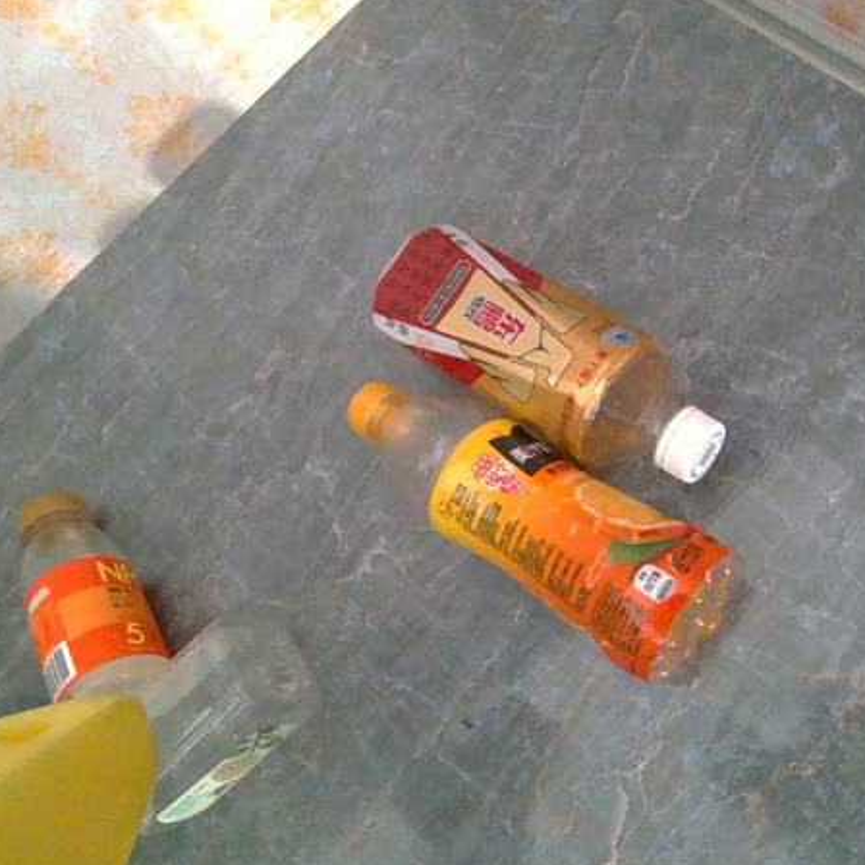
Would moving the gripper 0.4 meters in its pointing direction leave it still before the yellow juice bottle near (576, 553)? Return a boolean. False
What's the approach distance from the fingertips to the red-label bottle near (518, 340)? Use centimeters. 25.6
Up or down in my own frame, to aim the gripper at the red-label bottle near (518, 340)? down
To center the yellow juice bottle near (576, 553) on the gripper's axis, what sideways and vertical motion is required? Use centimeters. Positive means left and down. (-2.0, 9.5)
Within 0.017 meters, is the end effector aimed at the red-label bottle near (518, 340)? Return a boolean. False
